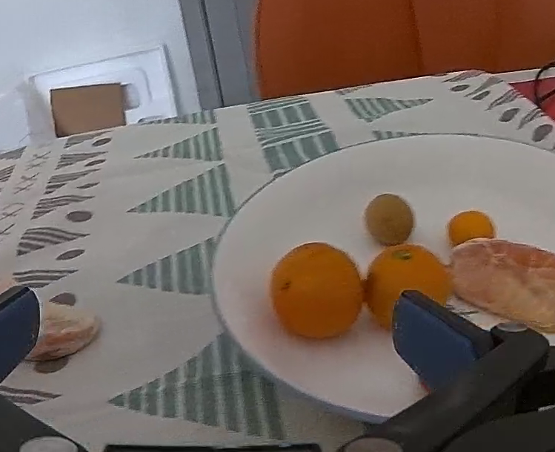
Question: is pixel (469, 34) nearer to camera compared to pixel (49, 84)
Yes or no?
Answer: Yes

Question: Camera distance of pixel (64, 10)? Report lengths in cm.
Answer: 153.1 cm

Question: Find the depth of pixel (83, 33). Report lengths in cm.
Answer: 157.6 cm

